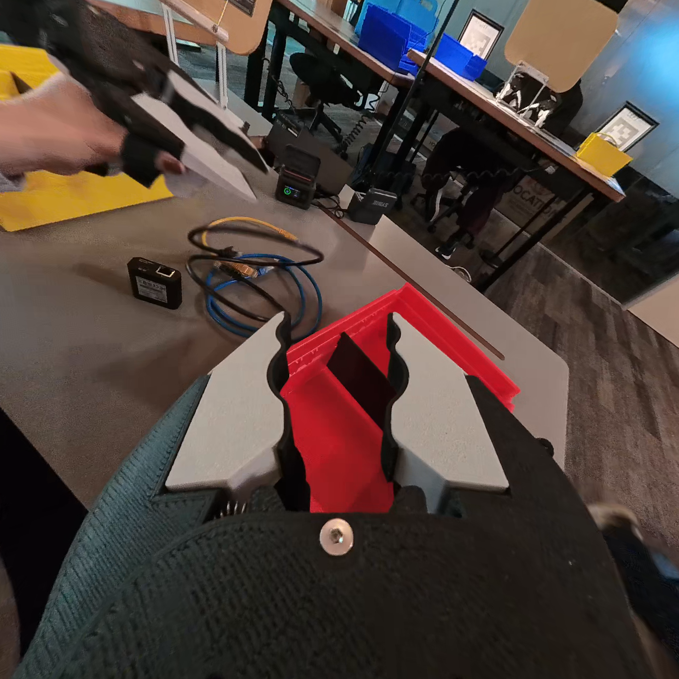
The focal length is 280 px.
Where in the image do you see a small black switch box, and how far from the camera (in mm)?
[154, 283], 332 mm

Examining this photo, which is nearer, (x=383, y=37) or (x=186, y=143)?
(x=186, y=143)

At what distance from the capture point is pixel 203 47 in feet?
9.35

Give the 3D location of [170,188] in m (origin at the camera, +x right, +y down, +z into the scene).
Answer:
(-0.152, -0.136, 0.257)

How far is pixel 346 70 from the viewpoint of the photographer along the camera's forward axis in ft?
5.24

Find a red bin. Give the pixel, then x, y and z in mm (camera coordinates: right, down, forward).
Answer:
[330, 441], at (-10, 122, 342)

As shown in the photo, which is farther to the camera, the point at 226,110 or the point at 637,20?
the point at 637,20

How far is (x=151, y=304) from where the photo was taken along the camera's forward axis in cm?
35.8

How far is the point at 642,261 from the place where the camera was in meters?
2.97

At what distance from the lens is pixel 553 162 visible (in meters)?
1.35

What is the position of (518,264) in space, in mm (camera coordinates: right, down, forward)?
(1718, -719, 2738)

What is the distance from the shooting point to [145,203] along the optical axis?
0.45 m

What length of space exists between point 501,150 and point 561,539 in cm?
182.0

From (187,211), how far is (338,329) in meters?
0.36

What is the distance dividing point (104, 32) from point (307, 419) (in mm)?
368

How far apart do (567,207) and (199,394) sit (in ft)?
7.10

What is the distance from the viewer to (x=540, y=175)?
4.515 feet

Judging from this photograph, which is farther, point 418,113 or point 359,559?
point 418,113

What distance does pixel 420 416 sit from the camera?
7.8 centimetres

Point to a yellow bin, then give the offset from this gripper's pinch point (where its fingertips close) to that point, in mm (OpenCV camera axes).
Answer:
[55,198], offset (-345, -158, 193)

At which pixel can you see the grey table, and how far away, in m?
(92, 349), 0.302 m
